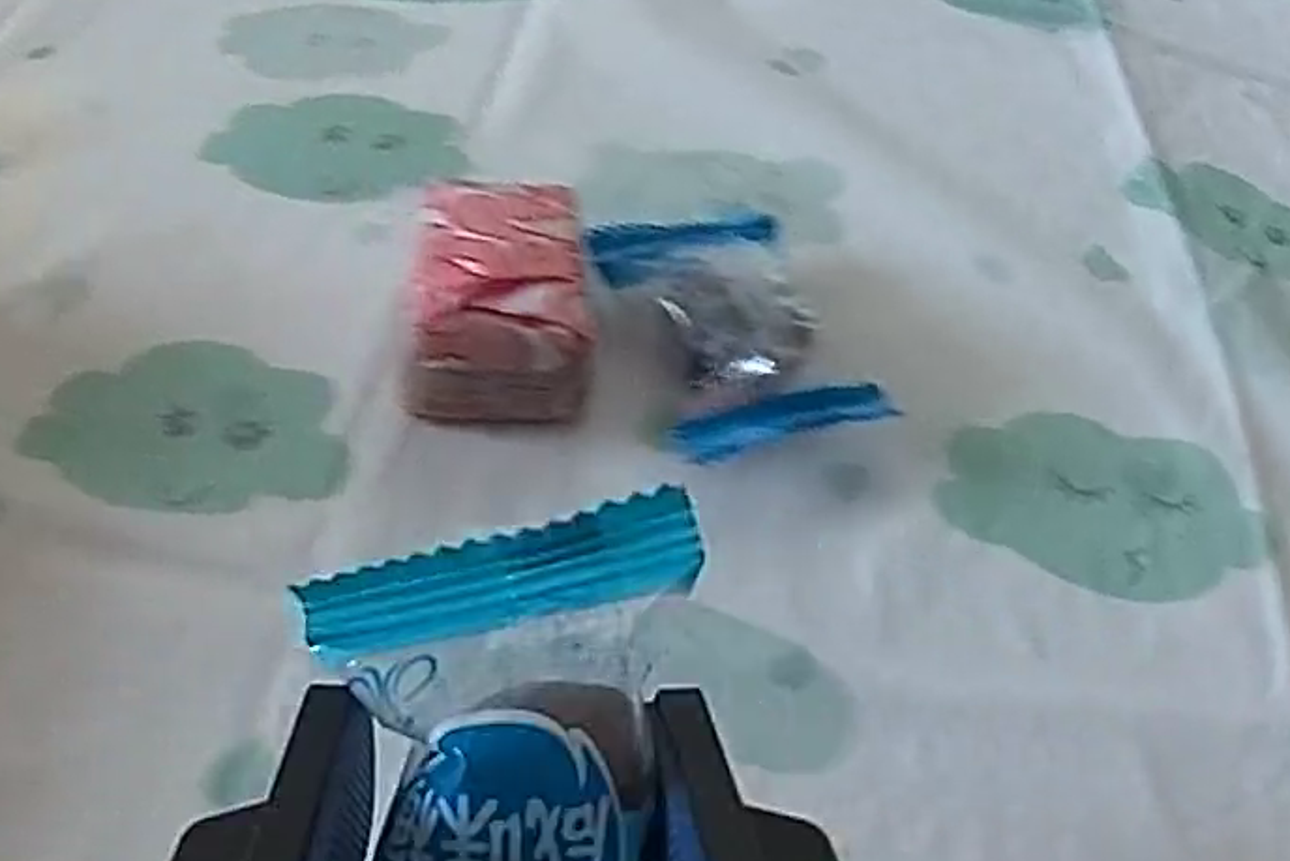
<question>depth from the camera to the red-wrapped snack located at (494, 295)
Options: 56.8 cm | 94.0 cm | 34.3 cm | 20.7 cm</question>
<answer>20.7 cm</answer>
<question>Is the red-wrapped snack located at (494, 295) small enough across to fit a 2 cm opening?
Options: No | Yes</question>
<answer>No</answer>
